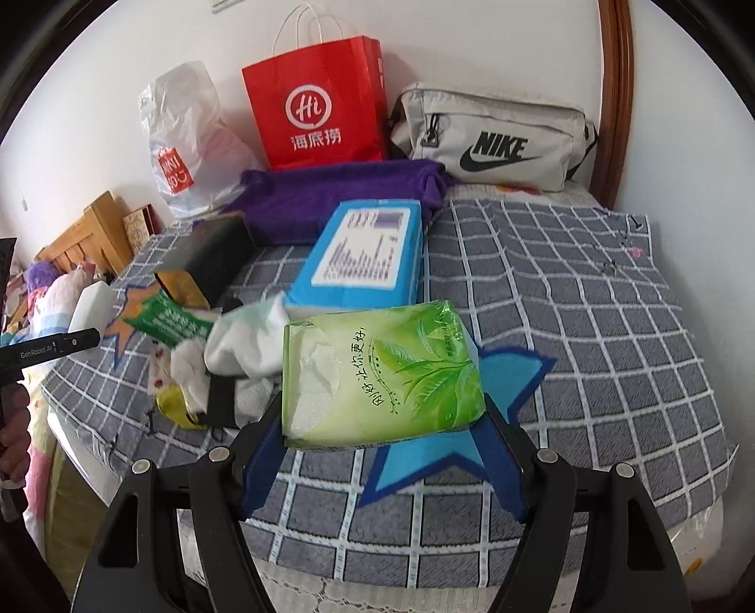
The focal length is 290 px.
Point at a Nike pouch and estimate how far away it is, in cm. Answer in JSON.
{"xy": [494, 139], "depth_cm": 37.5}
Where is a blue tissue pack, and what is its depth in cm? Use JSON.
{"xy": [363, 262], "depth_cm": 22.0}
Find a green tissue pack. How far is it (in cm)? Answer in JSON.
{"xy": [386, 375], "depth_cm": 10.2}
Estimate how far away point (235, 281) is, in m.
0.322
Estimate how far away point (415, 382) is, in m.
0.101
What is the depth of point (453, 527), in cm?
13.7
